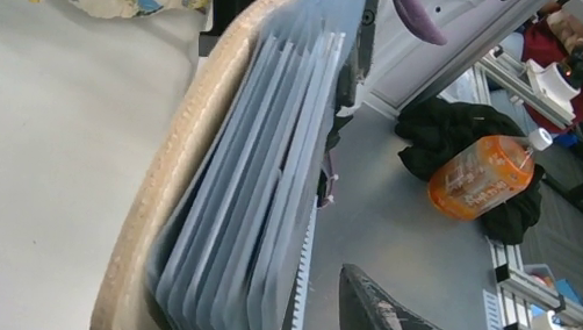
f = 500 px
**Question:** Depth reading at the spot at (519,313) (metres)? Number only.
**Answer:** 0.848

**Question:** Checking: how far is the spot at (289,71) from my camera right now (metres)? Number only.
**Answer:** 0.094

**Question:** What depth does the camera see the spot at (0,14) at (metres)? Number only.
**Answer:** 0.585

**Question:** depth from camera for the spot at (394,101)
[metres] Number only.
**Answer:** 0.972

**Question:** camera distance: the spot at (354,285) less than the spot at (64,201)? Reply YES or NO.
**Answer:** YES

**Question:** Between the spot at (64,201) and the spot at (394,101), how far is it (metres)? Number only.
**Answer:** 0.654

**Question:** How far away from the viewer does the spot at (353,185) sit (metres)? Number only.
**Answer:** 0.785

**Question:** how far apart the spot at (289,71) and the spot at (354,285)
[metres] Number only.
**Answer:** 0.056

